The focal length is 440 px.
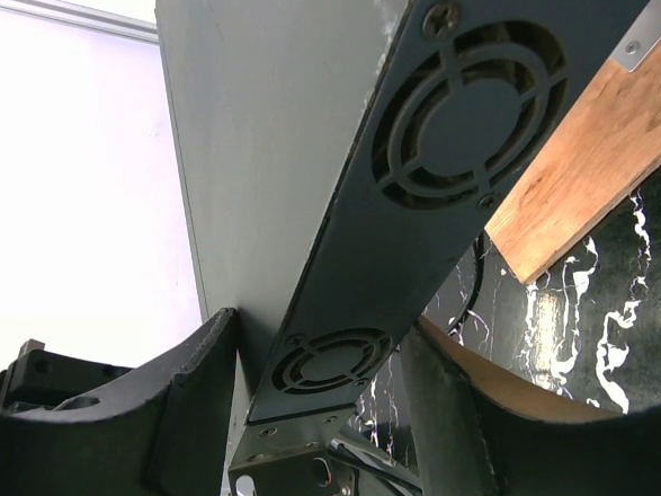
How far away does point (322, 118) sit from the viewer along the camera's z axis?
0.081m

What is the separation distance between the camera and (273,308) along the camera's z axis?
0.111m

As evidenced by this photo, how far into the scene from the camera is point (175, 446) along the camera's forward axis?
0.079m

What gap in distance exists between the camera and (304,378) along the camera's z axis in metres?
0.131

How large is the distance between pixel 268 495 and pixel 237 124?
5.39 inches

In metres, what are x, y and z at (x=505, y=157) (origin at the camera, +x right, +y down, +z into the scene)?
(0.034, -0.017, 0.086)

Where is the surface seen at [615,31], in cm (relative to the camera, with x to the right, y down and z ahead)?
(4.6, -3.5, 7.2)

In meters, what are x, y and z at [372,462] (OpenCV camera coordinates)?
(0.060, 0.308, 0.624)

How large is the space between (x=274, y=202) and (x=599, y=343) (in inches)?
13.11

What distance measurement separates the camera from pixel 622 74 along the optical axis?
323 mm

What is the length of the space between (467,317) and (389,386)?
181 millimetres

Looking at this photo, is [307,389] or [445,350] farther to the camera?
[307,389]

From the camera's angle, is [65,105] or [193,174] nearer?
[193,174]

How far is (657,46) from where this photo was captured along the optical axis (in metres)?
0.304

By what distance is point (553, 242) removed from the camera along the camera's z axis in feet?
1.207

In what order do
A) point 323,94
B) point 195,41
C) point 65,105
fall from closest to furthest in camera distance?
point 323,94 → point 195,41 → point 65,105

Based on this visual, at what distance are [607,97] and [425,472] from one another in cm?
33.5

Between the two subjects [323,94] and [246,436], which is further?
[246,436]

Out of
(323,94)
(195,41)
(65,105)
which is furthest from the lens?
(65,105)

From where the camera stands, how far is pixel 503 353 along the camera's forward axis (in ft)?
1.386

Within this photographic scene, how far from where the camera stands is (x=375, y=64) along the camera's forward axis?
64 millimetres

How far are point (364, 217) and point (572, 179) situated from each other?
33.2 centimetres

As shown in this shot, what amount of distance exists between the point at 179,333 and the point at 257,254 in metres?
0.870
